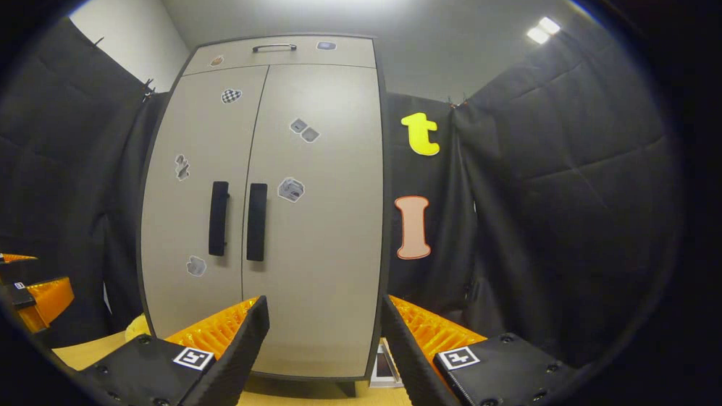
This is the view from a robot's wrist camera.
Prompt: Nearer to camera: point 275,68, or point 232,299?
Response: point 232,299

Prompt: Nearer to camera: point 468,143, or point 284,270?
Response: point 284,270

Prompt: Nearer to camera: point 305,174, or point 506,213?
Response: point 305,174

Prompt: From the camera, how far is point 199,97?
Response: 0.381 meters

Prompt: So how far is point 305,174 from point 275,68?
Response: 0.311 meters

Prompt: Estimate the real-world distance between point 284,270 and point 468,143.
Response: 0.961 meters

